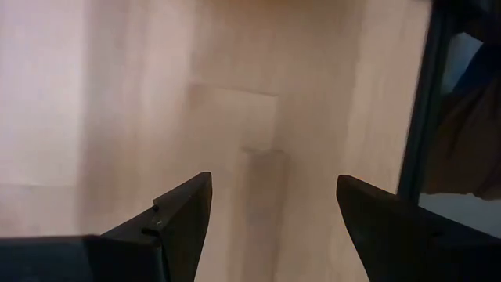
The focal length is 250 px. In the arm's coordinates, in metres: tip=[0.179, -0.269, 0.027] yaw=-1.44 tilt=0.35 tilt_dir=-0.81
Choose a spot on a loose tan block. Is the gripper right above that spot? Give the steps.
Loose tan block: at (263, 184)
Where the gripper would land: (253, 169)
Error right in the picture ≈ 0.006 m
Error up in the picture ≈ -0.009 m
Picture right, in the arm's axes = (cos(yaw), sin(yaw)) = (cos(-1.44), sin(-1.44)) = (0.130, -0.991)
Picture up, in the arm's axes = (-sin(yaw), cos(yaw)) = (0.991, 0.130)
Move = error right × picture right + error up × picture up = 0.006 × (0.130, -0.991) + (-0.009) × (0.991, 0.130) = (-0.008, -0.007) m
Target = tip + move = (0.179, -0.269) + (-0.008, -0.007) = (0.171, -0.276) m
Distance to move = √((-0.008)² + (-0.007)²) = 0.011 m
Lined up (within 0.02 m)? 0.011 < 0.02, so yes
